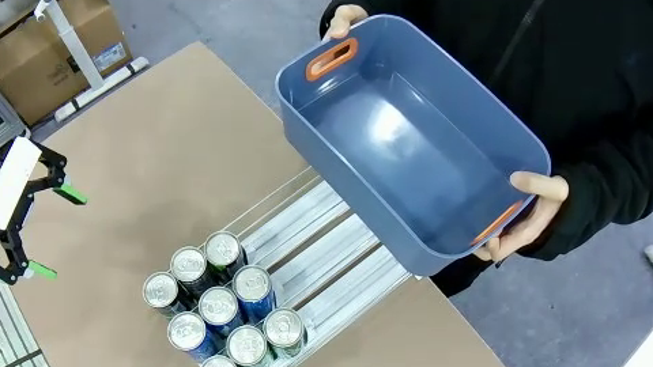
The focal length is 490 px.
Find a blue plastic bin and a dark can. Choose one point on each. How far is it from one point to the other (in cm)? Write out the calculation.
Blue plastic bin: at (397, 125), depth ≈ 59.9 cm
Dark can: at (252, 284), depth ≈ 64.5 cm
Difference in the image plane ≈ 27.8 cm
Depth difference = 64.5 - 59.9 = 4.6 cm
Straight-line distance = √(difference in the image plane² + depth difference²) = √(27.8² + 4.6²) = 28.2 cm
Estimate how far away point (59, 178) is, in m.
0.49
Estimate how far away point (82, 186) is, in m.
0.89
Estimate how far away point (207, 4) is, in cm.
219.7
